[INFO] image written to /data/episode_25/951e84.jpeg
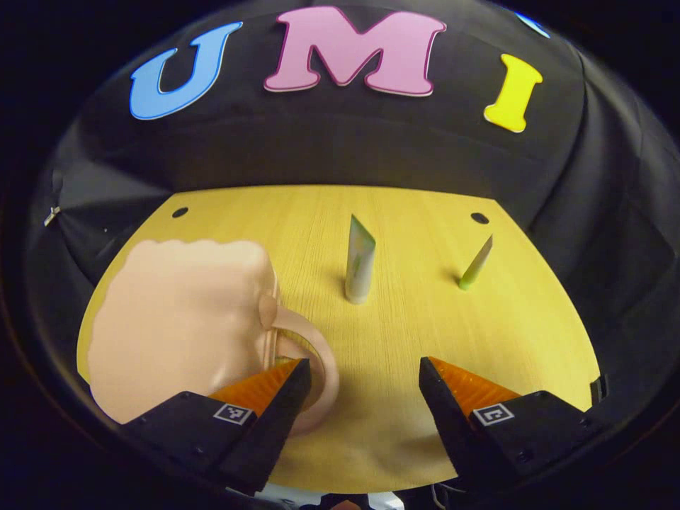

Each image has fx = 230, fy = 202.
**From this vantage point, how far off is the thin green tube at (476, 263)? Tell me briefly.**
32.4 cm from the camera.

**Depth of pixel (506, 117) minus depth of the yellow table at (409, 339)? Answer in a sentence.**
Pixel (506, 117) sits 7.4 cm further back.

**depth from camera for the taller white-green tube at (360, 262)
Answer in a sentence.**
It's 28.1 cm away.

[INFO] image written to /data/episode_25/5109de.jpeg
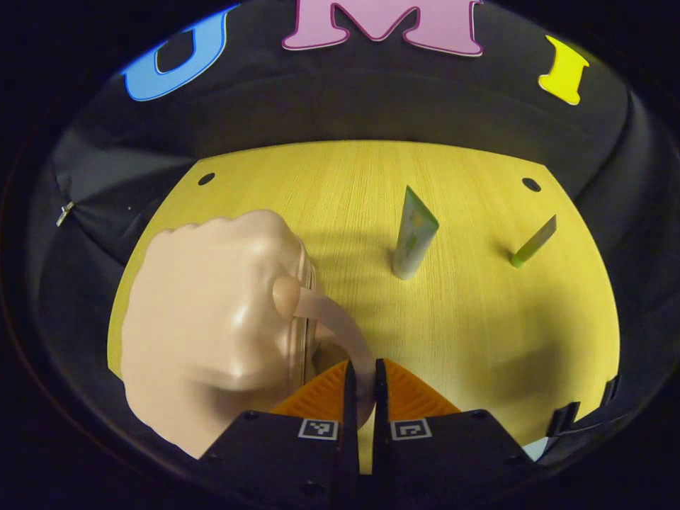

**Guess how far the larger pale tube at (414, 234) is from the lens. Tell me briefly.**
Around 22.9 cm.

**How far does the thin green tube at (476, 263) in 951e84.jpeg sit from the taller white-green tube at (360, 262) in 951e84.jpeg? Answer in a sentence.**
That's roughly 20.2 cm.

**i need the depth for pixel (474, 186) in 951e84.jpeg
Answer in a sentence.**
It's roughly 60.0 cm from the lens.

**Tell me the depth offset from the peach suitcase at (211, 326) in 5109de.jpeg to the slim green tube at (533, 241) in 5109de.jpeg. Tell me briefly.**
Something like 12.4 cm.

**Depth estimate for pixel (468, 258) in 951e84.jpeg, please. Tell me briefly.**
Roughly 43.0 cm.

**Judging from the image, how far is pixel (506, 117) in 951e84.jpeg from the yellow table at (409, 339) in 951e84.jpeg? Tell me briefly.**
approx 66.5 cm

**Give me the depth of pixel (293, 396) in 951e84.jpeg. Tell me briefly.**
10.1 cm from the camera.

